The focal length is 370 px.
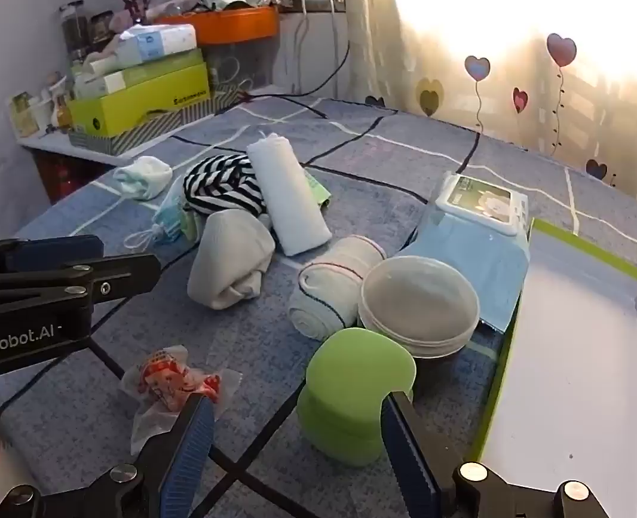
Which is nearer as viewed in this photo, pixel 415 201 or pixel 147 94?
pixel 415 201

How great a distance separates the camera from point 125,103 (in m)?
0.566

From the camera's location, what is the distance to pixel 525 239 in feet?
0.763

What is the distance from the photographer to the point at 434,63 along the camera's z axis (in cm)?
58.8

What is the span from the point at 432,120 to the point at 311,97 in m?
0.254

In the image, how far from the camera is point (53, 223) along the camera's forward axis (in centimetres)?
37.5

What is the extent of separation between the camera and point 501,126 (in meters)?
0.591

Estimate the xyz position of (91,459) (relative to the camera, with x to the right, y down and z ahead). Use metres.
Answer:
(-0.136, 0.117, 0.165)

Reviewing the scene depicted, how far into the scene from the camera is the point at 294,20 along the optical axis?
749mm

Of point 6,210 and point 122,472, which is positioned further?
point 6,210

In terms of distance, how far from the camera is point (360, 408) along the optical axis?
14.6 cm

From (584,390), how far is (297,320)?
0.218m

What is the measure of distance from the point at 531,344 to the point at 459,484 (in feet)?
0.713

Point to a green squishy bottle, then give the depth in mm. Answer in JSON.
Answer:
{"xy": [349, 395], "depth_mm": 150}

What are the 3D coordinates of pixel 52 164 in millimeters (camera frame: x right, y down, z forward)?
(-818, -327, 908)

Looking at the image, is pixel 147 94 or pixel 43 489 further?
pixel 147 94

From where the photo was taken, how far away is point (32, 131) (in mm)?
818

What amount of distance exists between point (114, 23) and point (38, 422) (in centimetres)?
111.8
